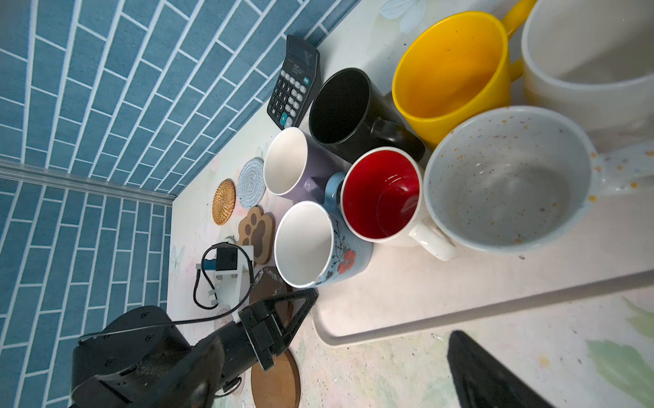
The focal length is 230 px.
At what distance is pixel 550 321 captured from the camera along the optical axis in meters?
0.190

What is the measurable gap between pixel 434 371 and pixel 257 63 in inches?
23.02

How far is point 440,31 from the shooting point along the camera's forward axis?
0.633 feet

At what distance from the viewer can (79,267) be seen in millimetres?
643

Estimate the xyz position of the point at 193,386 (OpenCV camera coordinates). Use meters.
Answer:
(-0.045, 0.052, 0.074)

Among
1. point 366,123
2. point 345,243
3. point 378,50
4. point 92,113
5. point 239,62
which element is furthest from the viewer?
point 92,113

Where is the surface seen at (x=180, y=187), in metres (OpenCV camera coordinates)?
(-0.554, -0.089, 0.836)

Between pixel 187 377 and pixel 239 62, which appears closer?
pixel 187 377

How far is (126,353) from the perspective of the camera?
181 mm

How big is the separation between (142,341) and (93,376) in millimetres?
33

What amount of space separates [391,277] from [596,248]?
175mm

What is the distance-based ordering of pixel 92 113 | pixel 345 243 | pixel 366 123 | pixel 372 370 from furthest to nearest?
pixel 92 113, pixel 372 370, pixel 345 243, pixel 366 123

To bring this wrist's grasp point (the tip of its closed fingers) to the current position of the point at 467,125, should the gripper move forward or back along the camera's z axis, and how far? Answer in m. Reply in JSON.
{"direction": "forward", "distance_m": 0.075}

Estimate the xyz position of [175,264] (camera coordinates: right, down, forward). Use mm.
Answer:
(-495, 150, 726)

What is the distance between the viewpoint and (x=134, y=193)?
0.789 metres

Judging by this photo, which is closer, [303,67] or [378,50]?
[378,50]

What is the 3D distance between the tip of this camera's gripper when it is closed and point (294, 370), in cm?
31.0

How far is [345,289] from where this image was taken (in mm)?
318

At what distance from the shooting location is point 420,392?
241mm

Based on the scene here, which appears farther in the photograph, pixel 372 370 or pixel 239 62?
pixel 239 62

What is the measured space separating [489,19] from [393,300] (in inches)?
10.04

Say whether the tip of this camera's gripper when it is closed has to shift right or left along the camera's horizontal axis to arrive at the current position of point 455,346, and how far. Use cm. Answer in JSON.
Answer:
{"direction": "right", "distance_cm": 4.8}

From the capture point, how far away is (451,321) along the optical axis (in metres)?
0.234

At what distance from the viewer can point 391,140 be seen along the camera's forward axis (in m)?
0.227

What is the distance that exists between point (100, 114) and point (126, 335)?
1.922ft

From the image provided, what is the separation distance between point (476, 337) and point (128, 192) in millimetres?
1015

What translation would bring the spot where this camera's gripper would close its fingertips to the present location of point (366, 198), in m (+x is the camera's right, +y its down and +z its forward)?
(0.039, -0.066, 0.165)
